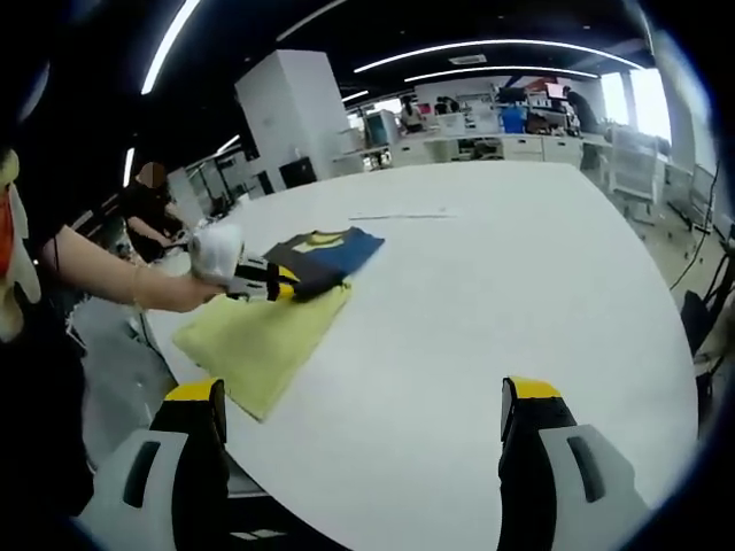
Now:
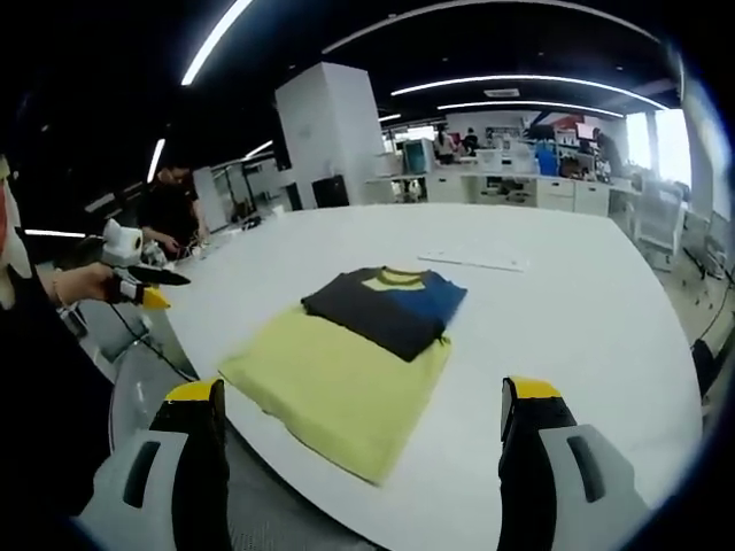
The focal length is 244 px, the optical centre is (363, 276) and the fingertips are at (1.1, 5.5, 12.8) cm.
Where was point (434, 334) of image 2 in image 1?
[336, 281]
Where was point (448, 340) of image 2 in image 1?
[349, 285]
